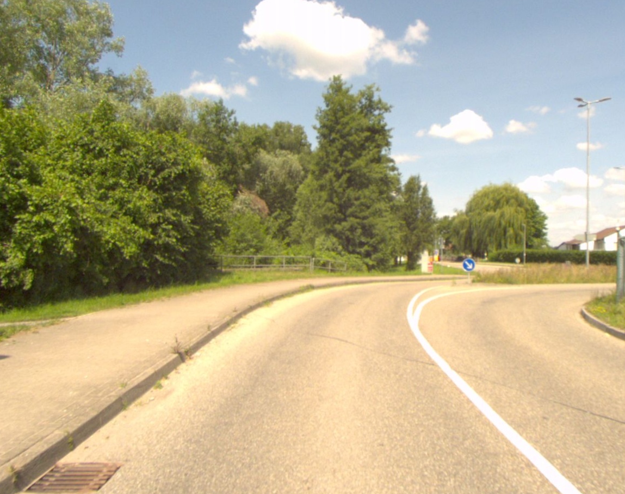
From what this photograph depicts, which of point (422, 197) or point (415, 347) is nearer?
point (415, 347)

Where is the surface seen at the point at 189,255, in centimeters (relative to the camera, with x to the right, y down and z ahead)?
(-505, 36, 2112)

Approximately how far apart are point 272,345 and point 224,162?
145 ft

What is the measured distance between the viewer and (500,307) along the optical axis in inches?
560

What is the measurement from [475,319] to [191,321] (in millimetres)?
6653

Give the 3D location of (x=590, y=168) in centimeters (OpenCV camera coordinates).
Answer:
(1585, -442, 2709)

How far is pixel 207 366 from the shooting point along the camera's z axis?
7.46 meters

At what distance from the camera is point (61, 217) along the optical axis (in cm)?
1238

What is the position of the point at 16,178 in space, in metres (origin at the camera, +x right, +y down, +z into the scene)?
(-7.34, -1.70, 13.01)

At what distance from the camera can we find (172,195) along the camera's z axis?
17147 millimetres

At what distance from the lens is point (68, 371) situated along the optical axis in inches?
257

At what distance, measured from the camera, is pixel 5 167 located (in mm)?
12600

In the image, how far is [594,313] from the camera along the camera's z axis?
11.5 metres

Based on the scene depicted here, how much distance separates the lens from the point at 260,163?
55.6m

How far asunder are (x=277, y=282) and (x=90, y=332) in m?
14.8

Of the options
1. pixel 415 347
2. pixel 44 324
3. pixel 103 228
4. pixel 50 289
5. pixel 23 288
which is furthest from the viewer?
pixel 103 228

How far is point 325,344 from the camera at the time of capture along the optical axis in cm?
898

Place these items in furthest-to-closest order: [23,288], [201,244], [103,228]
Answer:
1. [201,244]
2. [103,228]
3. [23,288]

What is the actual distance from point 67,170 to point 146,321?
19.8 feet

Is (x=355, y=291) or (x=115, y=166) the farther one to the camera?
(x=355, y=291)

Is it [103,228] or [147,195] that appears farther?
[147,195]

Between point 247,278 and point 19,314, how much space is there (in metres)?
13.1

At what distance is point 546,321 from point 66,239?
459 inches
